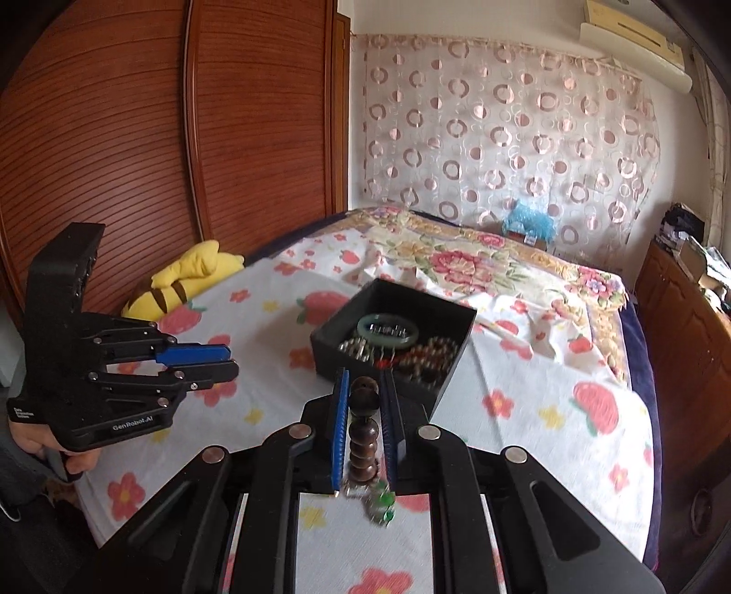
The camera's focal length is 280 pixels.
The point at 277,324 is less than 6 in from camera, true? no
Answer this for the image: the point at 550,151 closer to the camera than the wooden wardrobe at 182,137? no
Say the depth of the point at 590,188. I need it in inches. 51.1 in
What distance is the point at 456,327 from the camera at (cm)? 30.3 cm
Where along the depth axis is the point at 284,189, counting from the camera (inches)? 42.8 in
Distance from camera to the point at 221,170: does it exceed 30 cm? yes
